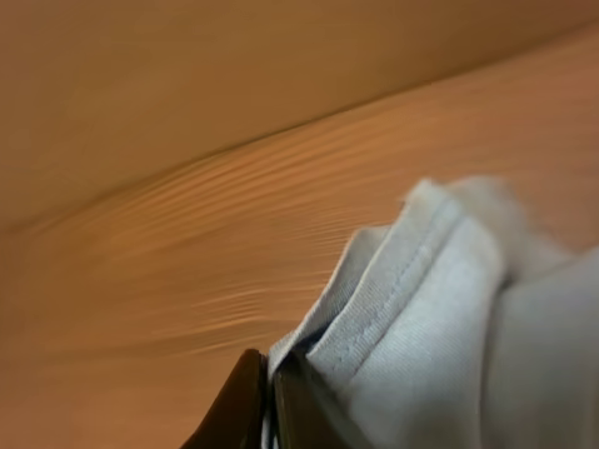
* **the spot at pixel (502, 56) distance from lens:** 27.6 cm
* **range to the spot at pixel (524, 388):** 22.1 cm
* **farther one between the spot at pixel (337, 205) and the spot at pixel (81, 168):** the spot at pixel (81, 168)
* **measured depth of the spot at pixel (514, 48):** 26.9 cm
